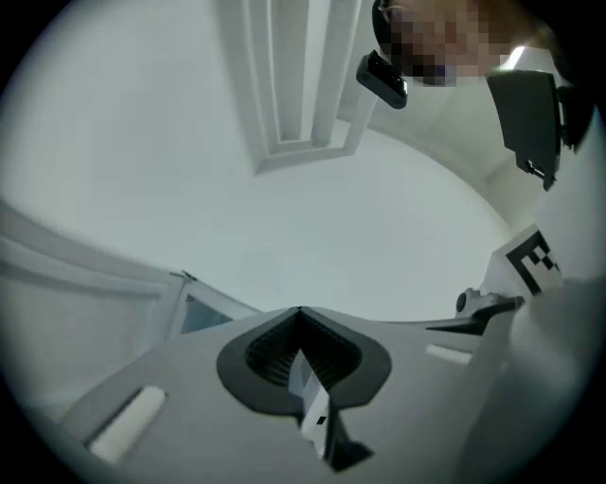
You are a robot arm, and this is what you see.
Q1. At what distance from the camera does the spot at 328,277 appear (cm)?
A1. about 58.7 centimeters

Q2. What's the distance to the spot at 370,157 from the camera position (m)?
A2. about 0.907 meters

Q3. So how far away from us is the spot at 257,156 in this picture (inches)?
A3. about 28.9 inches

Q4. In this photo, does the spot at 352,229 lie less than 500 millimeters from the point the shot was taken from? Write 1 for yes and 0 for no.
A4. 0

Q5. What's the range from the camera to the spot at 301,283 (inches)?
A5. about 22.6 inches

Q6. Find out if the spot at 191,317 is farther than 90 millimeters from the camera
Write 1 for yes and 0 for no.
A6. 1

